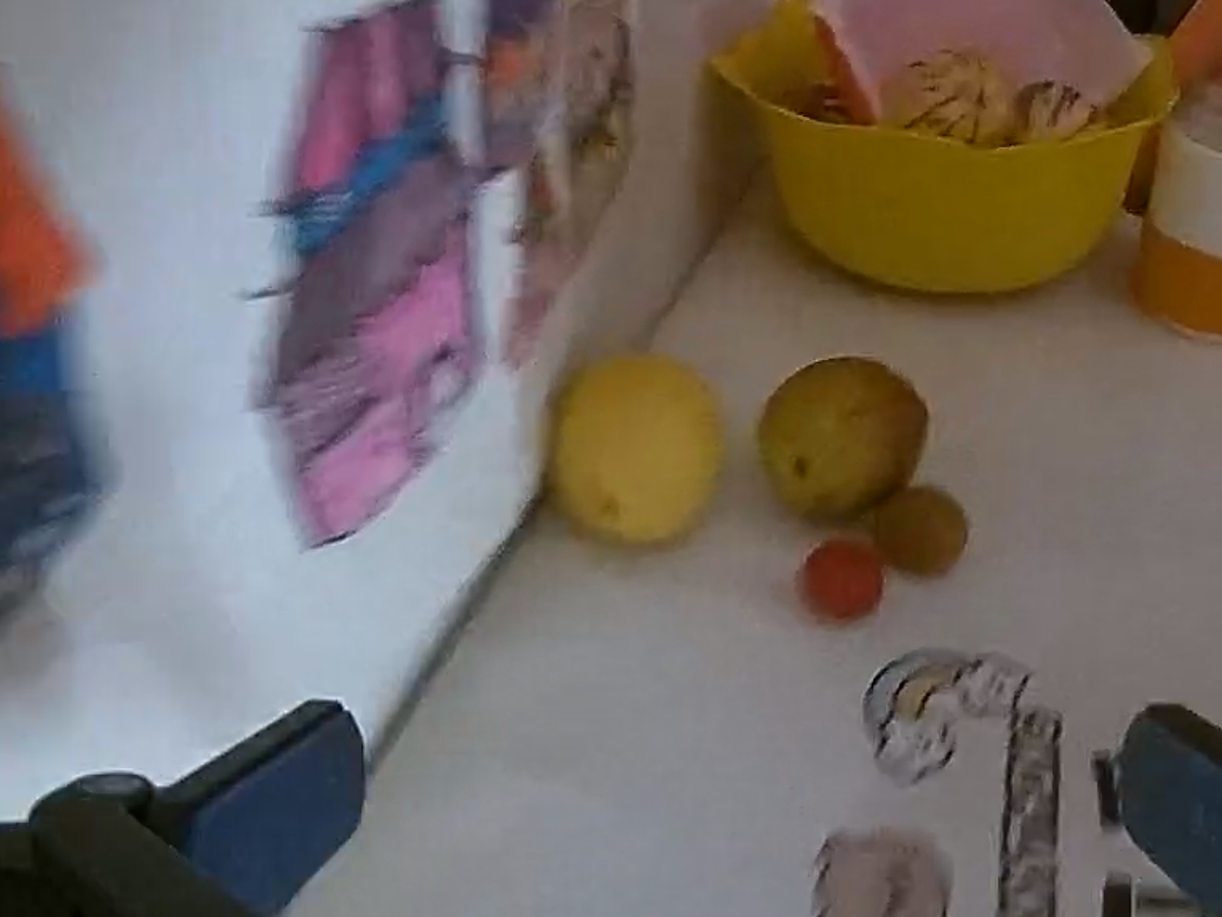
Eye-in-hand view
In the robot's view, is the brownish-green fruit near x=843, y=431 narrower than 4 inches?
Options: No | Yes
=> Yes
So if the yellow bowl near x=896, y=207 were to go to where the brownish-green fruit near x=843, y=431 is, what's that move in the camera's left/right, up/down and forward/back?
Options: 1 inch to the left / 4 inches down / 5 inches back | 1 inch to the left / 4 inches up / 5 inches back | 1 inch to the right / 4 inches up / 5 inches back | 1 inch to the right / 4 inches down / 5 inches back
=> 1 inch to the left / 4 inches down / 5 inches back
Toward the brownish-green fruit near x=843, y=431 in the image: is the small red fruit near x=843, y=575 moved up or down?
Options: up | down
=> up
